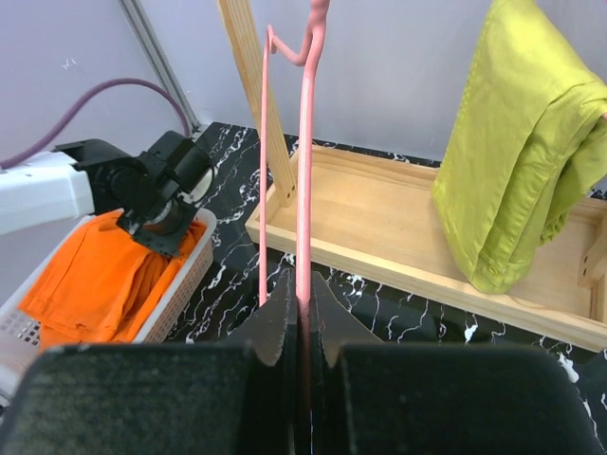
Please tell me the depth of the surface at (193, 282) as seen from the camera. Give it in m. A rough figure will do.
0.62
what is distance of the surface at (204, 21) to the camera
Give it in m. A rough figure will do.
0.74
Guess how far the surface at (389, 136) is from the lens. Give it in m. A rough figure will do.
0.78
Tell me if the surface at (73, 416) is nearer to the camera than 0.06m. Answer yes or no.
Yes
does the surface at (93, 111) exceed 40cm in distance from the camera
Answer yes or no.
Yes
